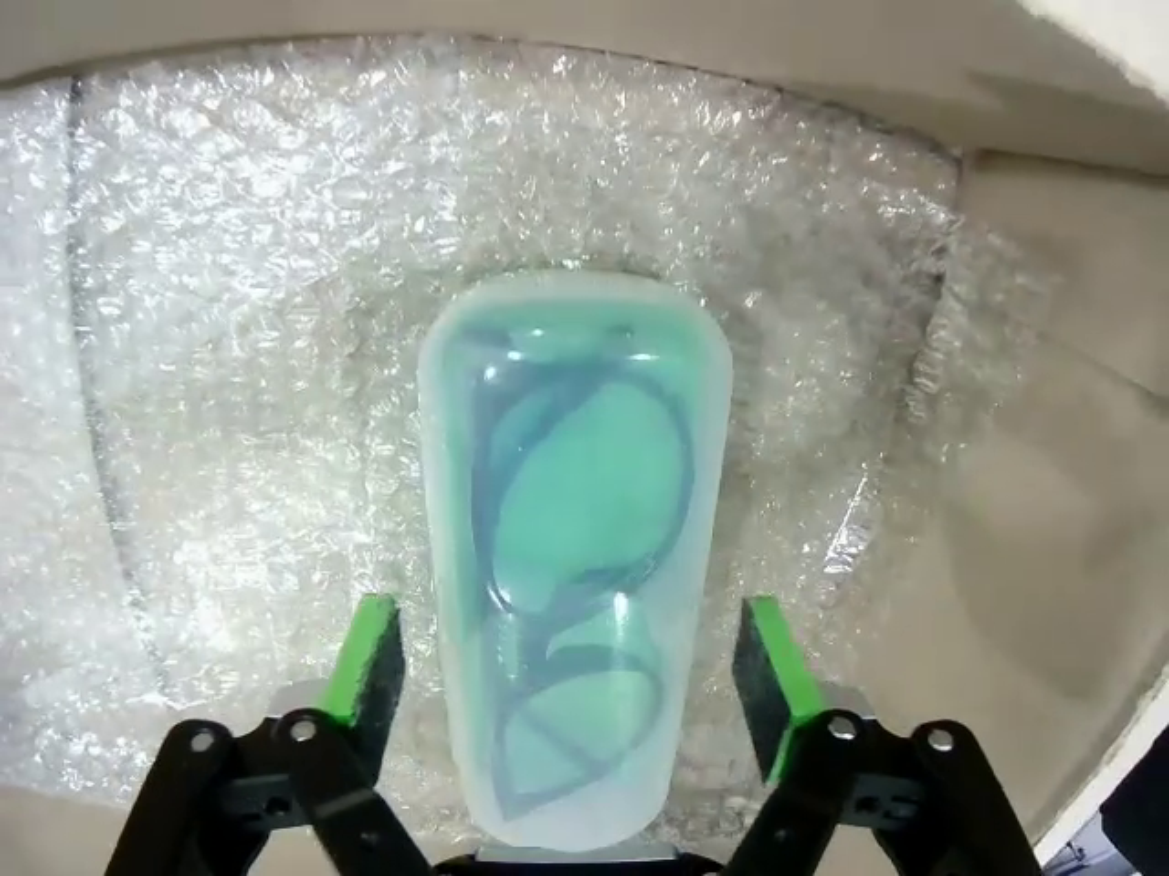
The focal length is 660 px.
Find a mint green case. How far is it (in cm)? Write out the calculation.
Location: (576, 550)
Edges: (433, 567), (707, 557)
Span in pixels = √((707 - 433)² + (567 - 557)²) = 274 px
Actual span ≈ 6.1 cm
Distance from the camera = focal length × actual span / span in pixels = 660 × 6.1 / 274 = 14.7 cm
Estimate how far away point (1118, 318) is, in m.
0.093
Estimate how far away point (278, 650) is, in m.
0.172
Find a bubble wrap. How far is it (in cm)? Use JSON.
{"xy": [221, 329], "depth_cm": 13.5}
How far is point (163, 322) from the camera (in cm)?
13.2
